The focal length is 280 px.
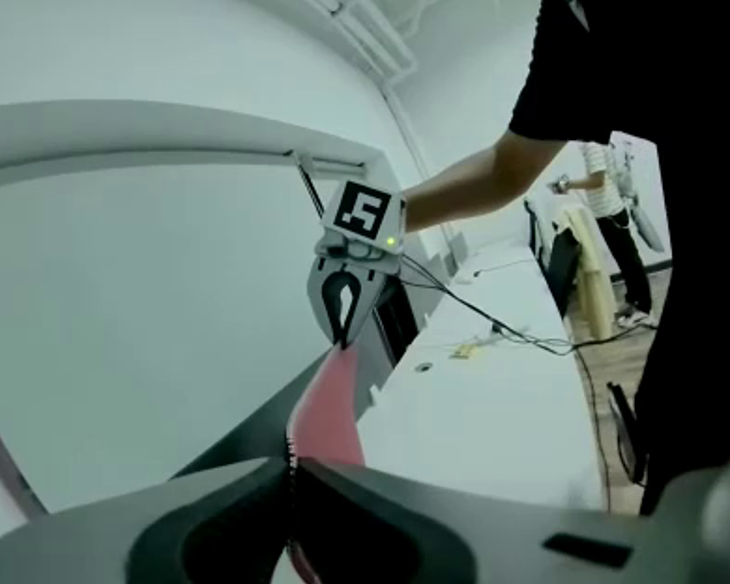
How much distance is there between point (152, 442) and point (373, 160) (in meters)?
2.01

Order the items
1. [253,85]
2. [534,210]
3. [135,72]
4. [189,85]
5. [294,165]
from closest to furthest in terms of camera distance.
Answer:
[135,72], [189,85], [253,85], [294,165], [534,210]

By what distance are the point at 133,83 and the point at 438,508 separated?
0.90 meters

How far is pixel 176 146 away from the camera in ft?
2.29

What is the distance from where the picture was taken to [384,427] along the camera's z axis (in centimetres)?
75.7

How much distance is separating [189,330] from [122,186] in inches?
16.52

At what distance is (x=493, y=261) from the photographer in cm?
238.5

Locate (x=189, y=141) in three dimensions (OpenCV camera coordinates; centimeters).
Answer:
(-52.1, -49.7, 72.3)

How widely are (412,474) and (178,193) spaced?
36.90 inches

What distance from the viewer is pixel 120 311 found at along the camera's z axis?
457 millimetres

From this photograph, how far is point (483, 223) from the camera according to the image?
3.05 metres

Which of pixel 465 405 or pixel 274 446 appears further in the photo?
pixel 465 405

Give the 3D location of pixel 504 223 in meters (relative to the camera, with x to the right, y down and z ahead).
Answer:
(1.480, -0.717, 2.959)

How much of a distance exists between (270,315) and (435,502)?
2.755 feet

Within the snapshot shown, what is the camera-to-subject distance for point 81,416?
329 mm

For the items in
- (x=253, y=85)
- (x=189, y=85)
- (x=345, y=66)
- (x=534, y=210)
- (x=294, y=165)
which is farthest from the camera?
(x=534, y=210)

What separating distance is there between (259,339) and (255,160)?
0.70m

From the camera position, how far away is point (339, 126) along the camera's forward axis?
142.1 cm

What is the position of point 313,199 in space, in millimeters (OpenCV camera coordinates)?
(-222, -428, 1252)

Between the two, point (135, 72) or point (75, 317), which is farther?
point (135, 72)

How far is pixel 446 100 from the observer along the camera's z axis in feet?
9.17

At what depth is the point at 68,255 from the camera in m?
0.38

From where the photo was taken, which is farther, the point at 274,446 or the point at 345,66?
the point at 345,66
